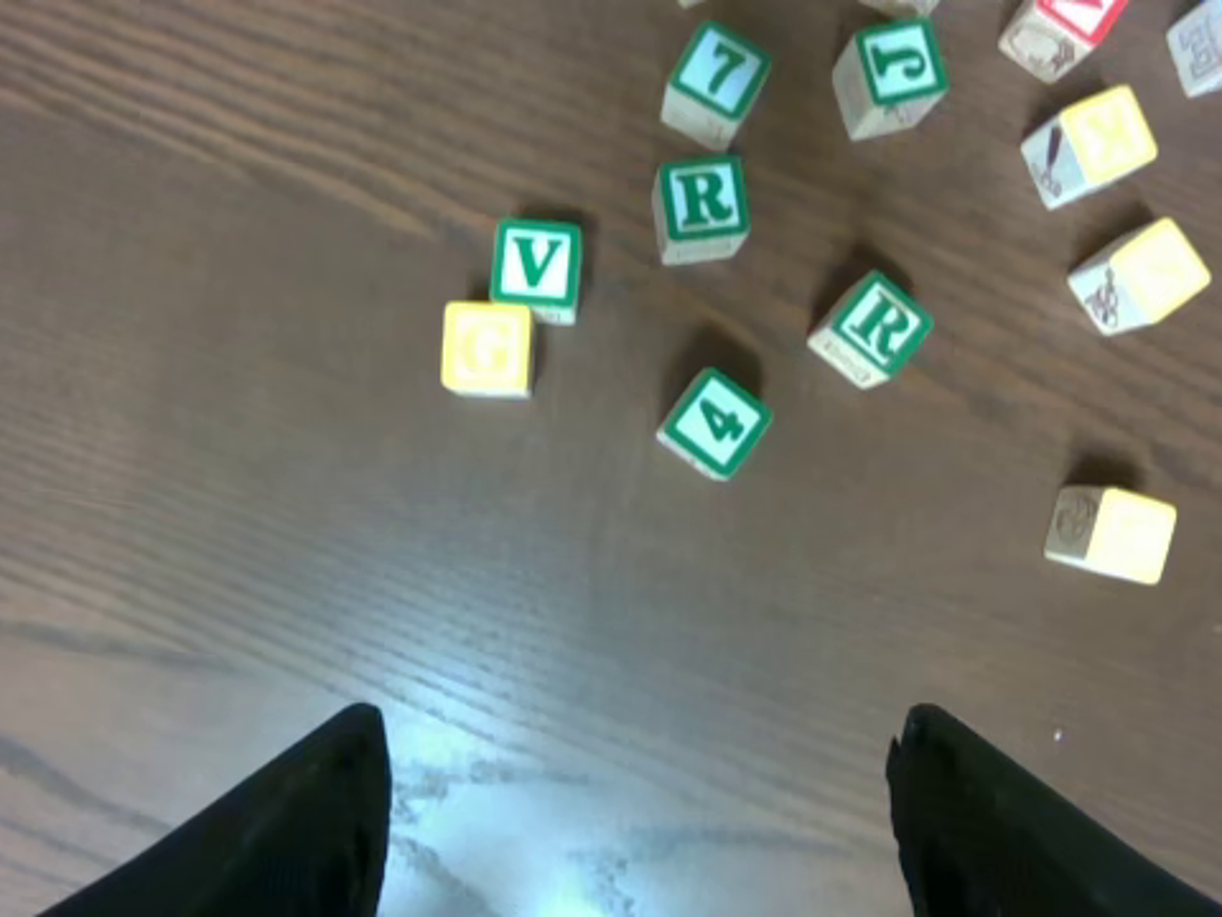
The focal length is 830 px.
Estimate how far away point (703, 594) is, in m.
0.326
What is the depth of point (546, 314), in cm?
30.3
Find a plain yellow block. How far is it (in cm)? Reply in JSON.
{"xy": [484, 329], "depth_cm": 29.3}
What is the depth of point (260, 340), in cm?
31.8
